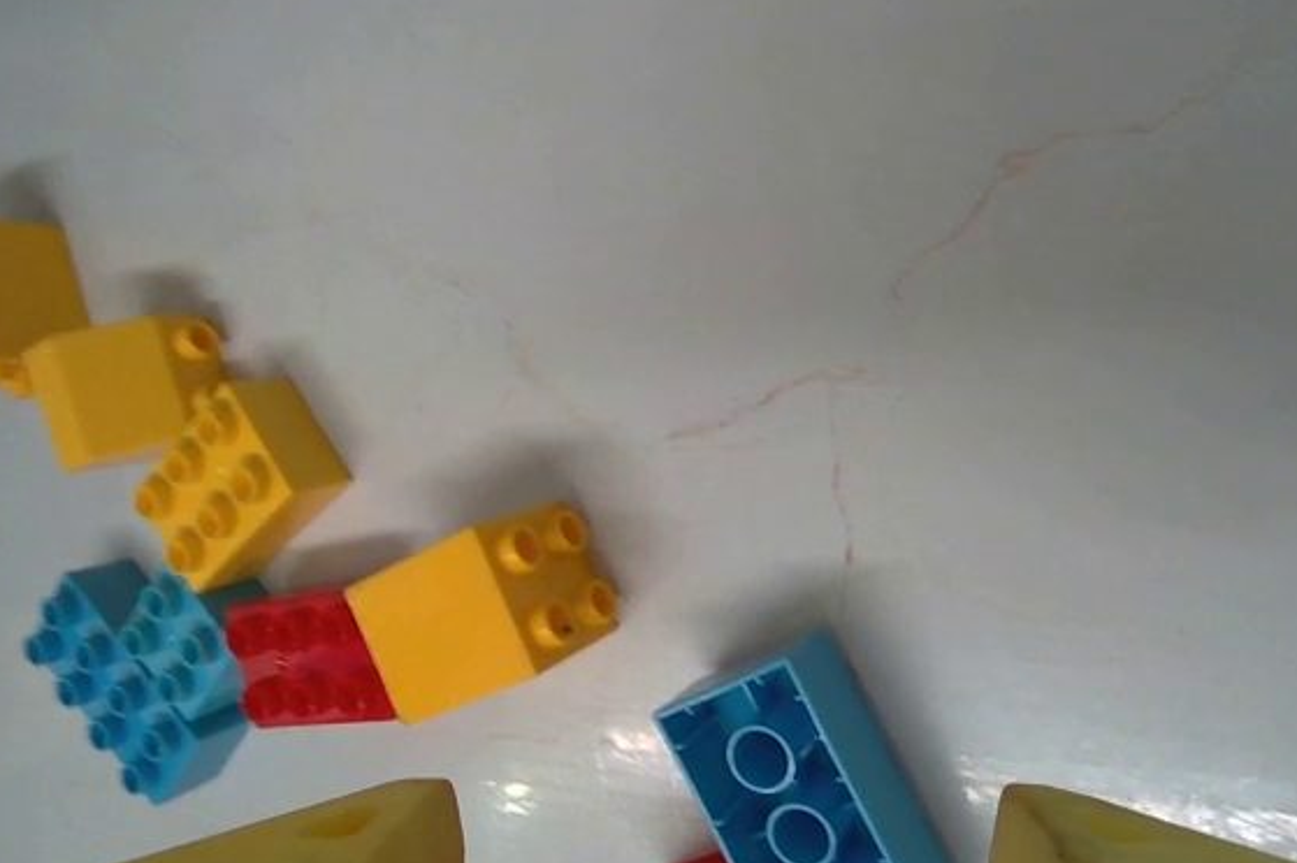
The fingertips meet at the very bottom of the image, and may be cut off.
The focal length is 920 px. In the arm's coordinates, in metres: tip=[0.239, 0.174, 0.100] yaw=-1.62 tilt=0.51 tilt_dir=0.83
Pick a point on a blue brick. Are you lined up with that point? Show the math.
Blue brick: pixel (817, 824)
Spot straight below the gripper: (909, 614)
Offset right in the image ≈ -0.013 m
Offset up in the image ≈ -0.039 m
Image right, in the arm's axes = (cos(yaw), sin(yaw)) = (cos(-1.62), sin(-1.62)) = (-0.049, -0.999)
Image up, in the arm's axes = (-sin(yaw), cos(yaw)) = (0.999, -0.049)
Move = offset right × image right + offset up × image up = -0.013 × (-0.049, -0.999) + (-0.039) × (0.999, -0.049) = (-0.038, 0.015) m
New position = tip + move = (0.239, 0.174) + (-0.038, 0.015) = (0.201, 0.189) m
Distance to move = √((-0.038)² + 0.015²) = 0.041 m
Lined up (within 0.02 m)? 0.041 ≥ 0.02, so no
